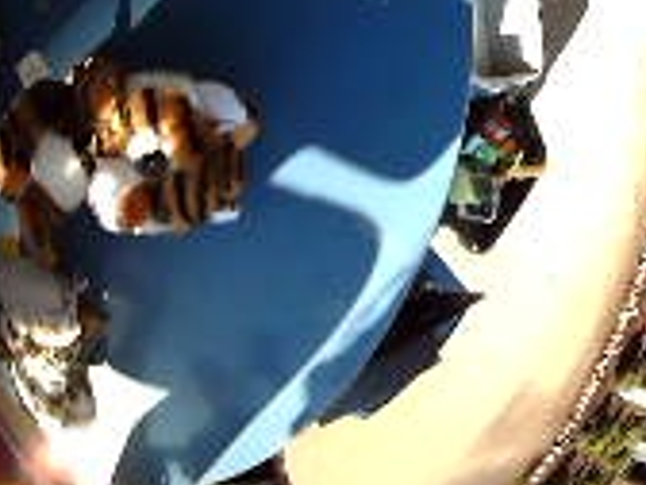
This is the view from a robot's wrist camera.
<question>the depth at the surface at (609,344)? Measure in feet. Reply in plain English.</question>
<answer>Depth: 9.0 ft.</answer>
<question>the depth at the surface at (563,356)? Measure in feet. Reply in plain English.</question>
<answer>Depth: 7.2 ft.</answer>
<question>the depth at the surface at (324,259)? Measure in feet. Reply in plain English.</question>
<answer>Depth: 0.9 ft.</answer>
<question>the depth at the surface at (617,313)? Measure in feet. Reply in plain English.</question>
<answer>Depth: 8.5 ft.</answer>
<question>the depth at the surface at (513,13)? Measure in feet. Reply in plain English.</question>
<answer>Depth: 1.4 ft.</answer>
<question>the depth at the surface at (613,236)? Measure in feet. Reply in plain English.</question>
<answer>Depth: 6.5 ft.</answer>
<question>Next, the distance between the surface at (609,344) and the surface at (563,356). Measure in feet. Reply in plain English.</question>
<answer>Estimated: 5.3 ft.</answer>
